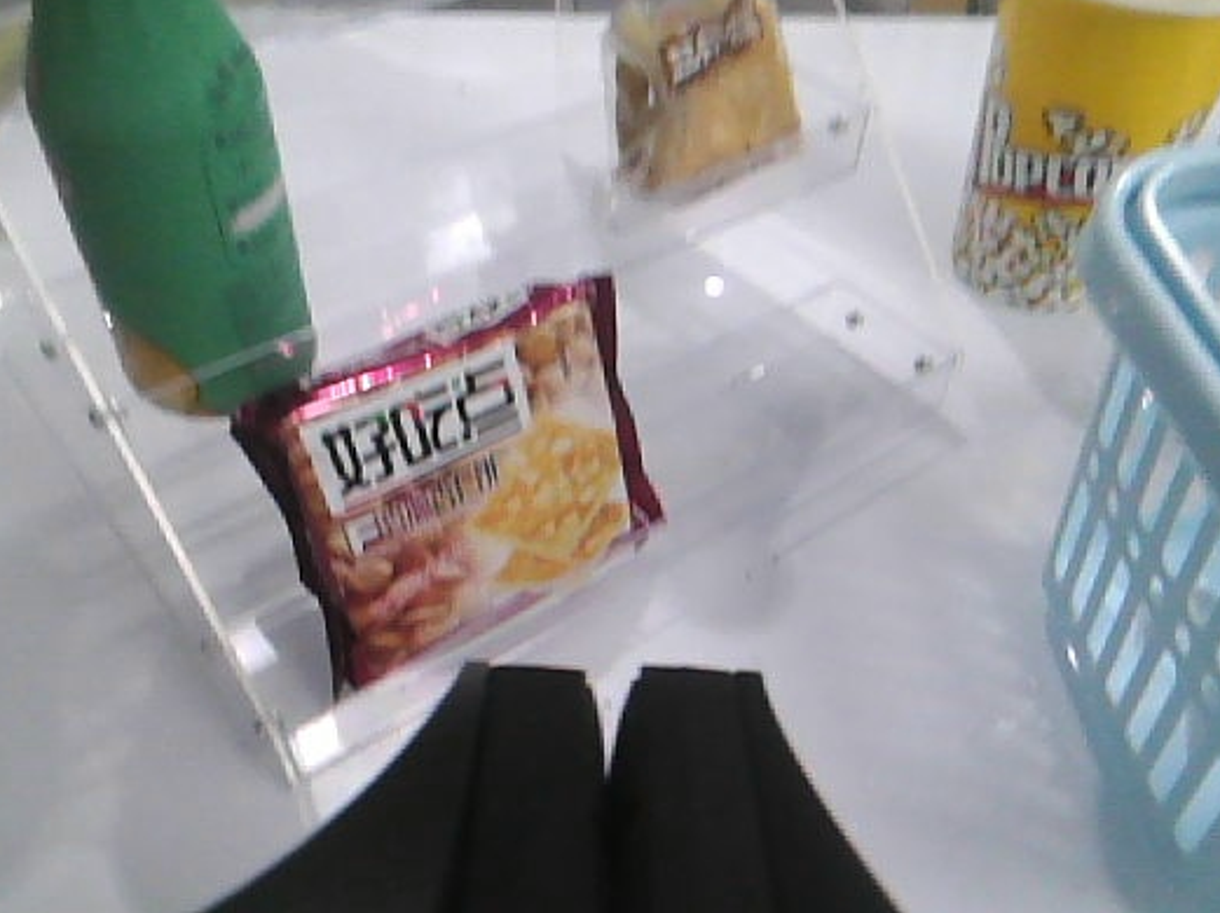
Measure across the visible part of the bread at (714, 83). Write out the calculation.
Actual size ≈ 7.5 cm
Opposite edges: (614, 94), (793, 76)
Size in pixels = √((793 - 614)² + (94 - 76)²) = 180 px
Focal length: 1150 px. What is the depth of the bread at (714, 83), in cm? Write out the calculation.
Depth = focal length · actual size / size in pixels = 1150 · 7.5 / 180 = 47.9 cm
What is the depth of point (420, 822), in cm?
8.3
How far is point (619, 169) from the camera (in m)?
0.474
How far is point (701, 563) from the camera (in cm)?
48.0
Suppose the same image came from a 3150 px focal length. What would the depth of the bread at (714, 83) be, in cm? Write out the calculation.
Depth = focal length · actual size / size in pixels = 3150 · 7.5 / 180 = 131.2 cm
